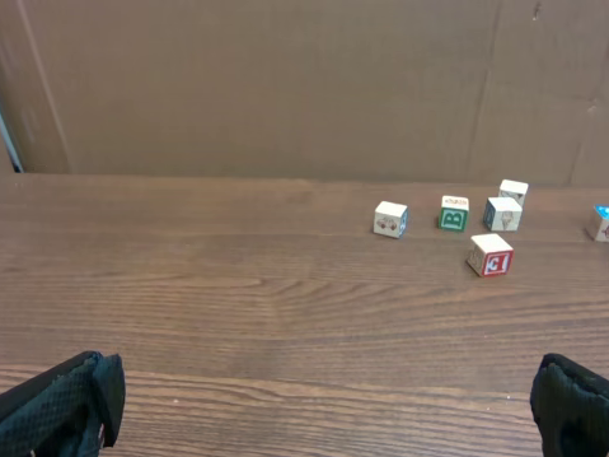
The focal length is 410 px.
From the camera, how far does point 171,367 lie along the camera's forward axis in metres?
0.31

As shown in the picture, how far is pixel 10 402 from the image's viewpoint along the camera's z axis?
68 mm

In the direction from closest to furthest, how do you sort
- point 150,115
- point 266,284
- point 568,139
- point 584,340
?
point 584,340
point 266,284
point 568,139
point 150,115

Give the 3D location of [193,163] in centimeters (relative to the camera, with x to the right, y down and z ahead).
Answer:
(-18.1, -10.6, 68.2)

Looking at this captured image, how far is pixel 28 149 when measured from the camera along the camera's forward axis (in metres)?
0.73

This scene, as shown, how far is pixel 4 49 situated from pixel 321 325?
0.66 metres

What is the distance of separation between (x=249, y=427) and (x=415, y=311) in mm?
173

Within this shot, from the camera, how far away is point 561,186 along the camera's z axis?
1.926 feet

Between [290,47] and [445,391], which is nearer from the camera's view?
[445,391]

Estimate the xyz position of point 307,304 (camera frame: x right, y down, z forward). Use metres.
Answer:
(0.003, 0.069, 0.375)

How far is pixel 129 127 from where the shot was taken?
2.195 ft

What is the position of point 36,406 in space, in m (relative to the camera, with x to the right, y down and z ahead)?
(-0.045, 0.030, 0.070)

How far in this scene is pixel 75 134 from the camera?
69.3 cm

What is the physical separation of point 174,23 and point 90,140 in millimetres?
253

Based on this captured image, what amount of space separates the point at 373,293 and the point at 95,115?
54.6 centimetres

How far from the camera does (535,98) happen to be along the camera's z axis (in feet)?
1.78

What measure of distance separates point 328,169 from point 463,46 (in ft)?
0.82

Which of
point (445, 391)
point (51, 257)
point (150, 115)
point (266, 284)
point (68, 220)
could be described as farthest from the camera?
point (150, 115)

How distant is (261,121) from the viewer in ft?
2.05

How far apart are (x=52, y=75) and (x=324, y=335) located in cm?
60.7

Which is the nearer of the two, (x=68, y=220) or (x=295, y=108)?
(x=68, y=220)

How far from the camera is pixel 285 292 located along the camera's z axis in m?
0.39

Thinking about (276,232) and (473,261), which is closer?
(473,261)
